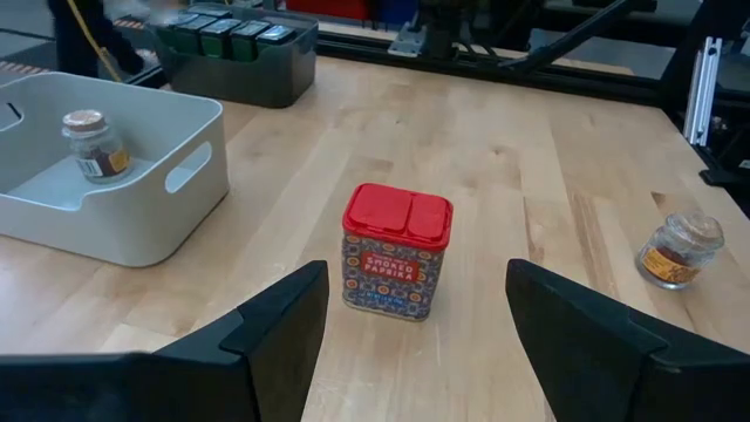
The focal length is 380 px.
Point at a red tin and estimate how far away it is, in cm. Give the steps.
Pixel: (396, 249)
Opposite edges: (343, 241), (441, 261)
Size in pixels = sqrt((441 - 343)^2 + (261 - 241)^2) = 100 px
Actual size: about 6.1 cm
Distance from the camera = focal length * actual size / size in pixels = 380 * 6.1 / 100 = 23.2 cm
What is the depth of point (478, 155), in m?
0.445
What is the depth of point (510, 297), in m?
0.104
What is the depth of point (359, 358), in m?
0.247
